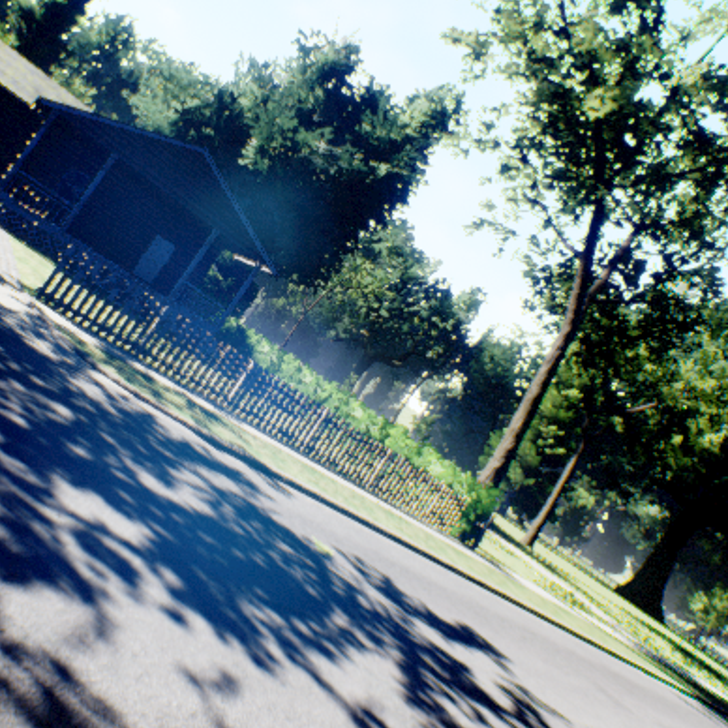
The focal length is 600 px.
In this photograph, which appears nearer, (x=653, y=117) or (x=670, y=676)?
(x=653, y=117)

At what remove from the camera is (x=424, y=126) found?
3961 centimetres

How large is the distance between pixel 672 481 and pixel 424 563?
7297 centimetres

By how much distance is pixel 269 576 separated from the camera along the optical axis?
5955mm

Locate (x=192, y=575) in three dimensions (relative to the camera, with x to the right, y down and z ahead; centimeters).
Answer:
(-138, 163, 481)

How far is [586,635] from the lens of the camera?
1785 cm

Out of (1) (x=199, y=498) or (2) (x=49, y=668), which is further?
(1) (x=199, y=498)

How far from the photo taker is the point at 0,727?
240cm

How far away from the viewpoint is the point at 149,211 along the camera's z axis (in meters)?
26.4

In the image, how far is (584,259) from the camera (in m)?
22.6

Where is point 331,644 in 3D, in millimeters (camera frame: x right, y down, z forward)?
(-334, 2362, 5521)

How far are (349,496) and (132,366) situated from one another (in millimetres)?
5438

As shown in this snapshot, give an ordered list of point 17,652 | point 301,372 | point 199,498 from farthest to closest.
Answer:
point 301,372 > point 199,498 > point 17,652

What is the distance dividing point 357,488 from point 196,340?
217 inches

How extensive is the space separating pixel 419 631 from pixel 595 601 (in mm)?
32913

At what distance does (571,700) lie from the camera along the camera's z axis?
9.82 m

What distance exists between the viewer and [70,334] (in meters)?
9.51

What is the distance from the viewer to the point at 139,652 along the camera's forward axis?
3.48 m

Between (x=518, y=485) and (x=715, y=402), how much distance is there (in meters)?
29.5

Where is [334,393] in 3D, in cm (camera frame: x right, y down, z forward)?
(-138, 111, 2595)

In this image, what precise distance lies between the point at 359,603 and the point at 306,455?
7.91 meters

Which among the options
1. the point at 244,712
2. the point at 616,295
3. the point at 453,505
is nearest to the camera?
the point at 244,712

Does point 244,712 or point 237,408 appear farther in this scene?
point 237,408
